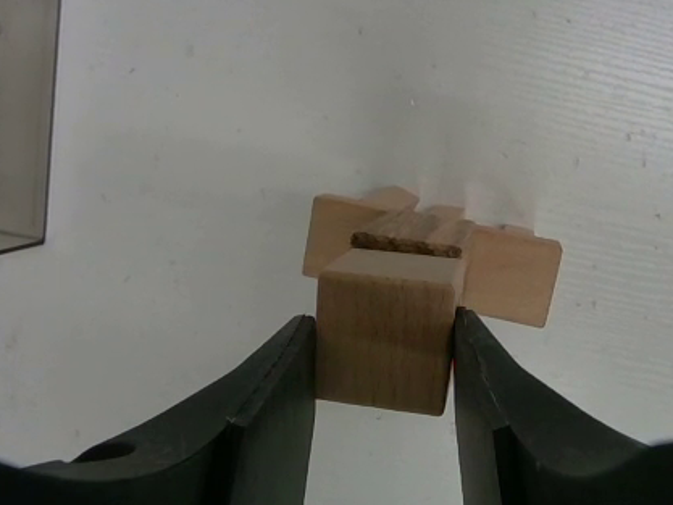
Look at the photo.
The point at (171, 463) and the point at (401, 439) differ in depth, and the closer of them is the point at (171, 463).
From the lens, the point at (412, 110) is about 303 millimetres away.
Measured from the camera, the point at (430, 410) is 143 millimetres away.
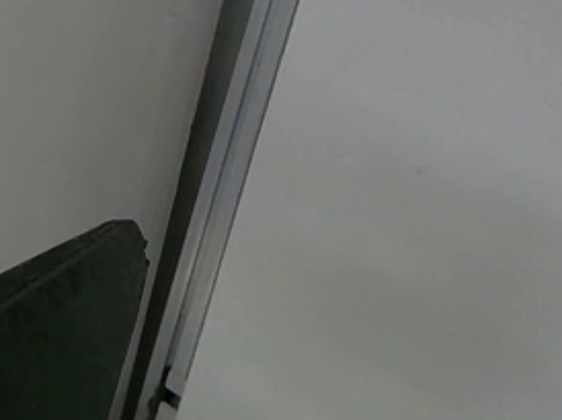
The point at (534, 242) and the point at (99, 287) differ in depth, and the closer of them is the point at (99, 287).
From the lens, the point at (351, 328) is about 371 millimetres away.
Measured from the camera, the point at (37, 312) is 115 millimetres away.
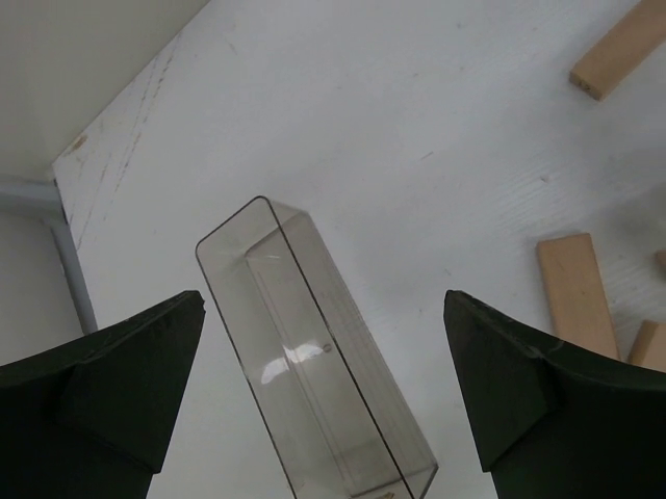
The point at (241, 67) and the point at (182, 349) differ in depth, and the closer of them is the point at (182, 349).
From the lens, the point at (469, 344) is about 123 millimetres away.
Measured from the camera, the point at (558, 204) is 263 millimetres away.
